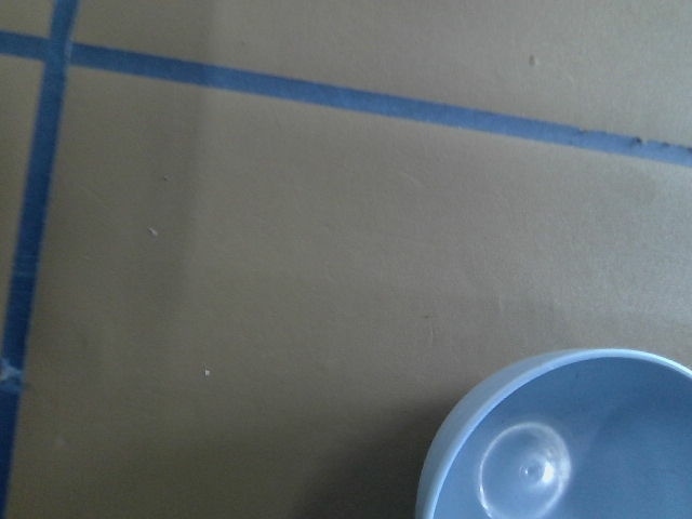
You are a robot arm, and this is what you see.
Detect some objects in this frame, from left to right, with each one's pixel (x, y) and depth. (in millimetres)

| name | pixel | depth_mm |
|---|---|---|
| blue tape | [12, 44] | 205 |
| blue tape | [56, 49] | 207 |
| blue tape | [84, 55] | 209 |

